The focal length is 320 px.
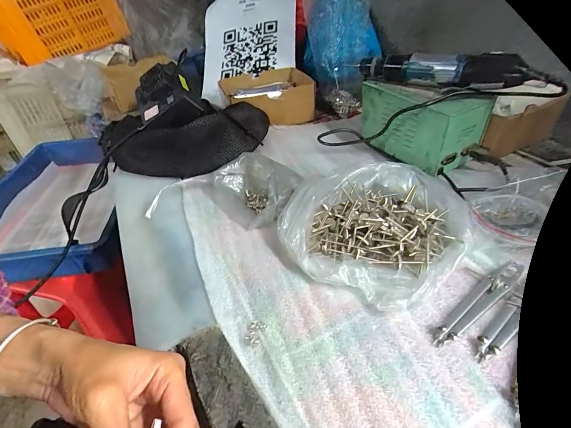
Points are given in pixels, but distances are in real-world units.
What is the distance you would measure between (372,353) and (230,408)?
11.8cm

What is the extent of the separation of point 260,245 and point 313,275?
79mm

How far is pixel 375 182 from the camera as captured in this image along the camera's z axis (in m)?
0.404

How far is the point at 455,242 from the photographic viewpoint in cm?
31.9

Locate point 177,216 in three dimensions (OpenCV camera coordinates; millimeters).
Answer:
(-139, 4, 418)

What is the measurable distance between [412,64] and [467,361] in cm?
37.7

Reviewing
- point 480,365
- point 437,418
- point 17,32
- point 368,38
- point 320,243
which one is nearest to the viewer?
point 437,418

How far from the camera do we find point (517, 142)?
513 mm

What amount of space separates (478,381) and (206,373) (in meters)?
0.207

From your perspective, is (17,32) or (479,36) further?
(17,32)

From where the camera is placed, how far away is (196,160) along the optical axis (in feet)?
1.522

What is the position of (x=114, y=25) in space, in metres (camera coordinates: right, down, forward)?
(-0.577, -0.637, 1.095)

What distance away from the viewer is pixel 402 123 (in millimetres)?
455

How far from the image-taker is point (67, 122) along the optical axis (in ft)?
3.540

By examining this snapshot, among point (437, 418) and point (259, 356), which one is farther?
point (259, 356)

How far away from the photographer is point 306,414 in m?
0.236

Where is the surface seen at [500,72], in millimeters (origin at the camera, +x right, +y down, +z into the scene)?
(261, -171, 393)

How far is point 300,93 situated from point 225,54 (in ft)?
0.811

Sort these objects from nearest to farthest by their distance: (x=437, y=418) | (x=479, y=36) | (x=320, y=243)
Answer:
(x=437, y=418), (x=320, y=243), (x=479, y=36)

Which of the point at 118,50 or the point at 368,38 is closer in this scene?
the point at 368,38

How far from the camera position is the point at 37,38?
976 millimetres

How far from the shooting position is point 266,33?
694 mm

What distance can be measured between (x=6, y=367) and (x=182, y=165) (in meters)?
0.304
